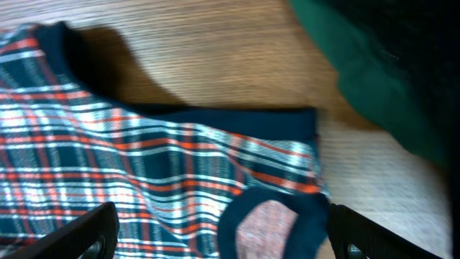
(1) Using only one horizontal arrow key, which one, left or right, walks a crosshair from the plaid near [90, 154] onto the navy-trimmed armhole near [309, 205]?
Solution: right
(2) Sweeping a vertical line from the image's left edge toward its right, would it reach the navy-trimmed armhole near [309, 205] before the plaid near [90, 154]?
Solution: no
